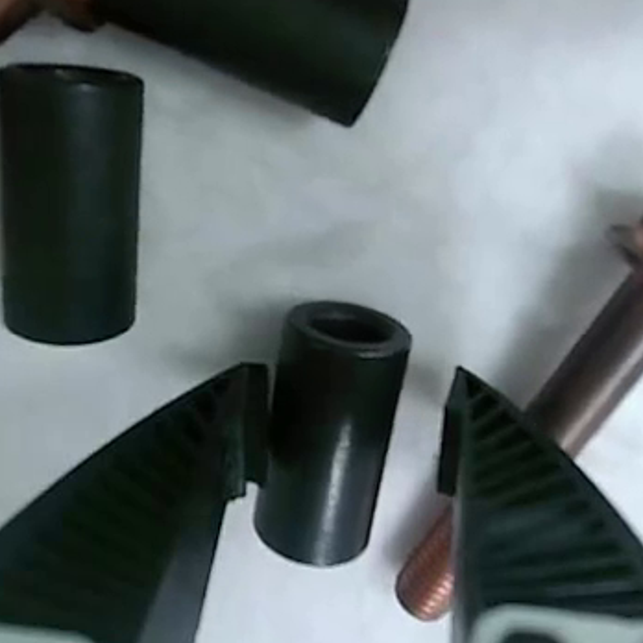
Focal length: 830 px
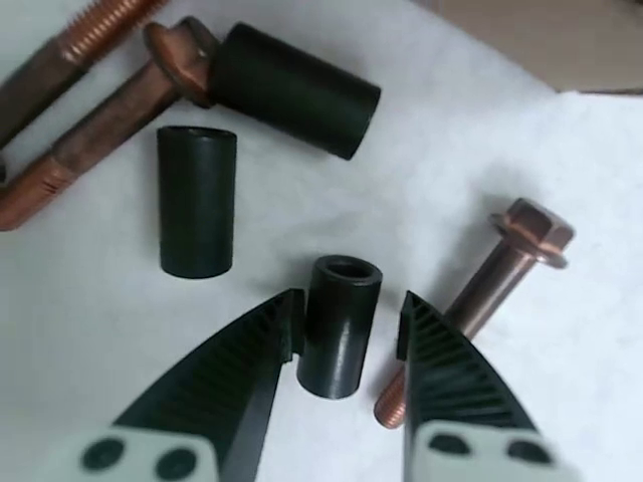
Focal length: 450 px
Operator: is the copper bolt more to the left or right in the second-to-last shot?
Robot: Right.
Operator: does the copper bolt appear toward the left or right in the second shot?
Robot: Right.
